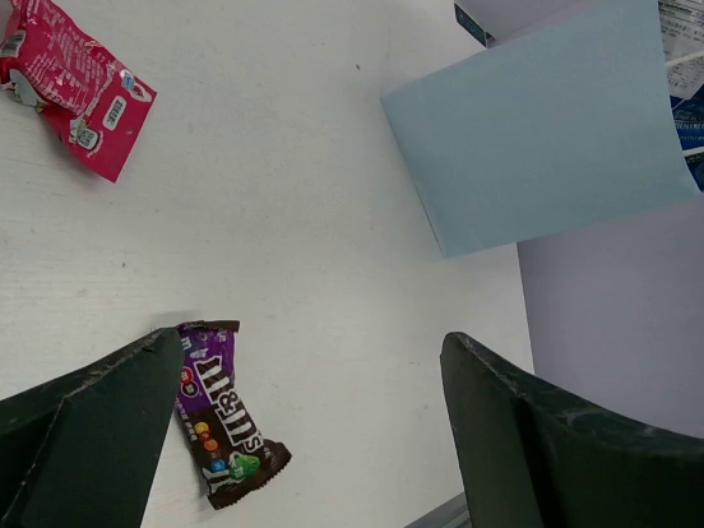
The pink packet lies to the gripper's left.
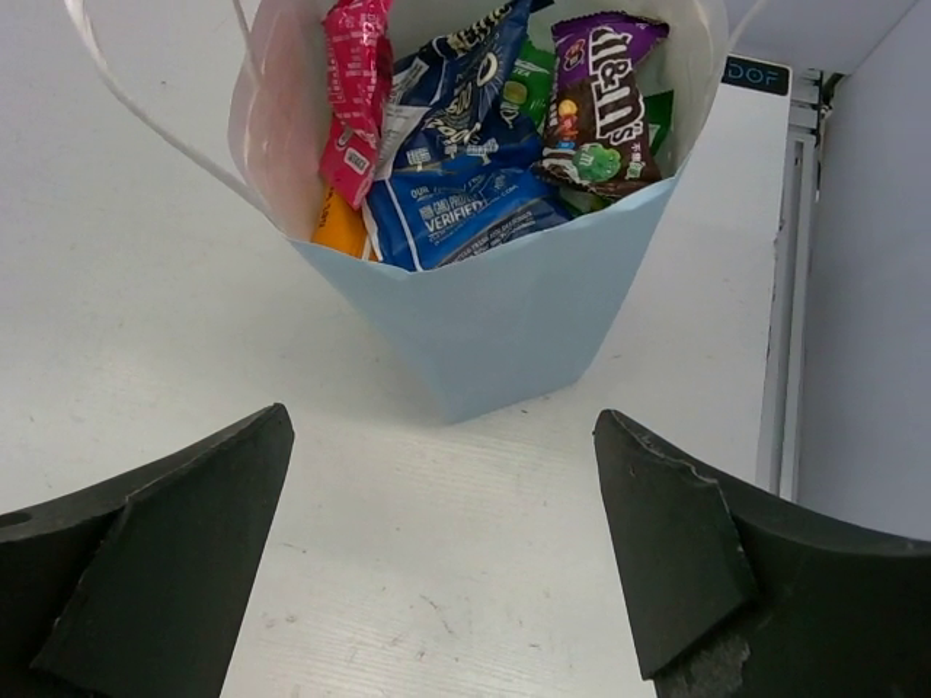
The pink packet near (360, 58) lies to the gripper's left.
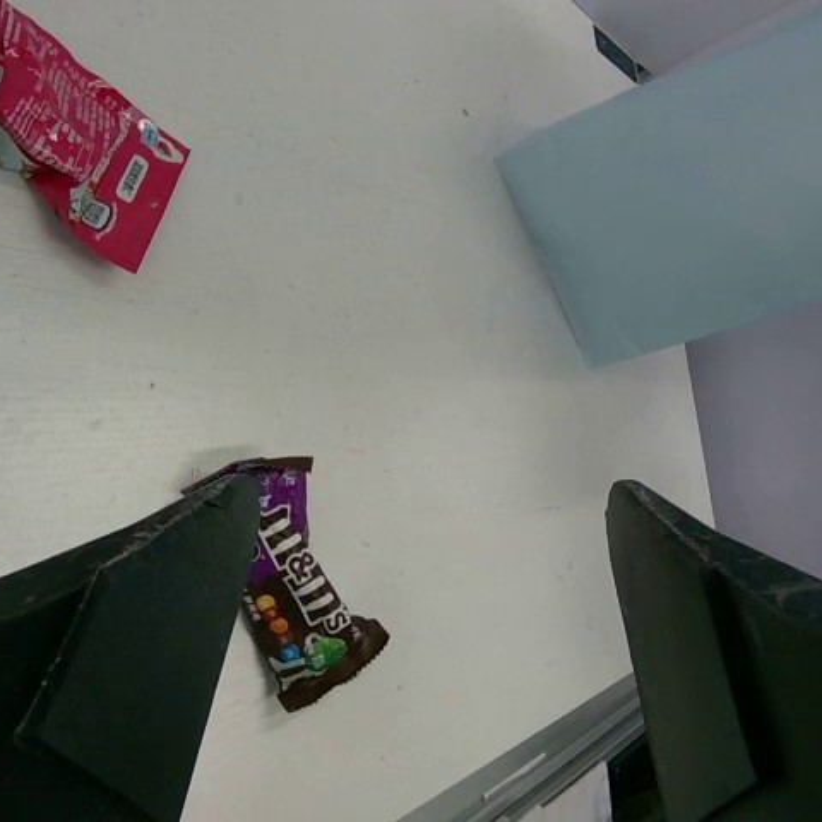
The pink packet lies to the gripper's left.
